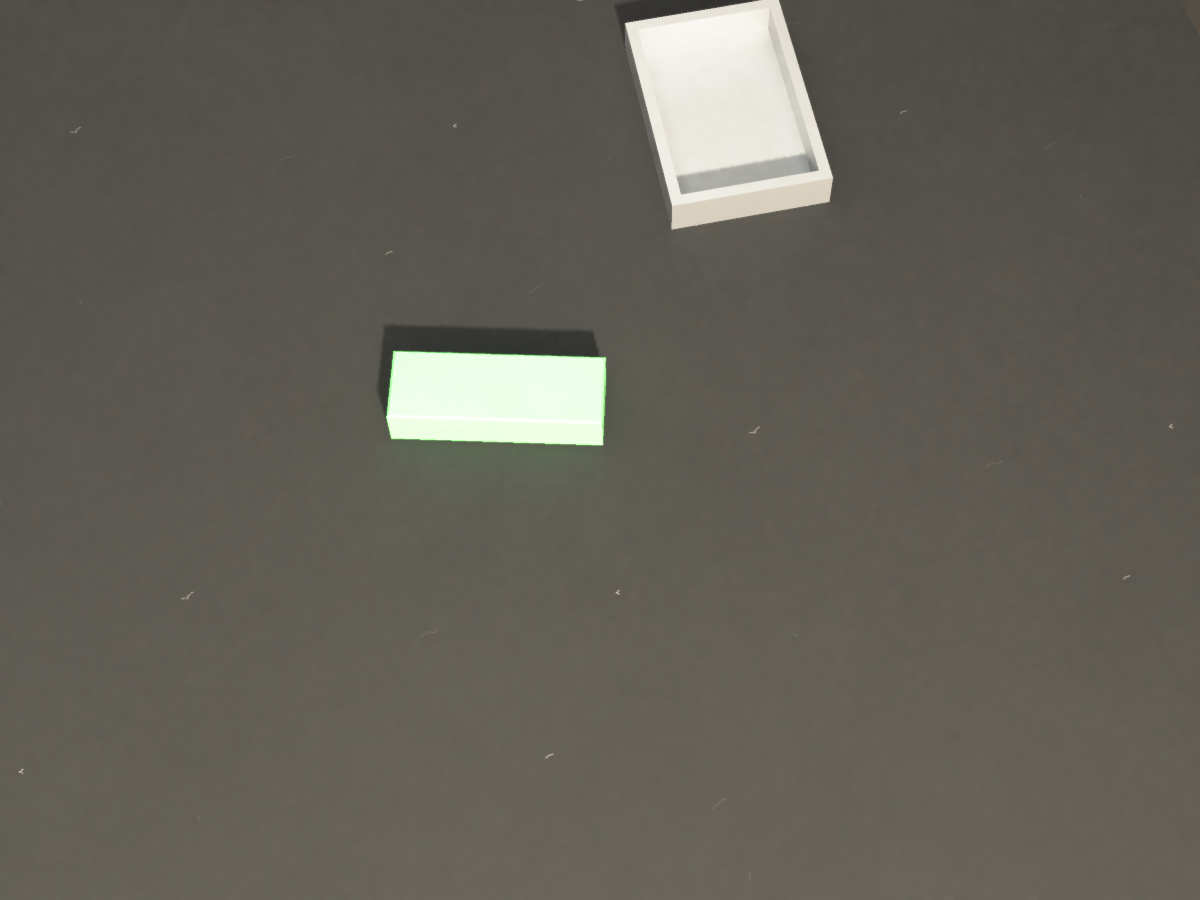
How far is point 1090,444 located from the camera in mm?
745

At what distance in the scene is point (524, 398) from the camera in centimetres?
73.7

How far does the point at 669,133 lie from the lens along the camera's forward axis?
81.0cm

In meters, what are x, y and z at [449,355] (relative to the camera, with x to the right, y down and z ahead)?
(-0.057, -0.036, 0.746)

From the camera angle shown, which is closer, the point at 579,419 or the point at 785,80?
the point at 579,419

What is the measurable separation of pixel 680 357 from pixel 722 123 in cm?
11.1

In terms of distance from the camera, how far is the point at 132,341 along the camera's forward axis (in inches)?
30.43

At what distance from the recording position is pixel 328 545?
0.731 m

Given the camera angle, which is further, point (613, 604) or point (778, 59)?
point (778, 59)

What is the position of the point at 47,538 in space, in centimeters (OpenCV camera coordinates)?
(-20.6, 3.3, 73.5)

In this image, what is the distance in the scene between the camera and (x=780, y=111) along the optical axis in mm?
814

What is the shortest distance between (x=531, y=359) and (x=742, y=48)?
7.12 inches

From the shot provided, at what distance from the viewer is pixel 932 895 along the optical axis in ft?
2.192

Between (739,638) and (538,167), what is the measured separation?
0.723 feet

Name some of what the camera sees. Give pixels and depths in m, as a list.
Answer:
- tray (727, 113): 0.814 m

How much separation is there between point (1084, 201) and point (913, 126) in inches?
3.00

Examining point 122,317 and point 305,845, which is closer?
point 305,845

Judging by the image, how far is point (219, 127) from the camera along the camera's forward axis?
32.25 inches
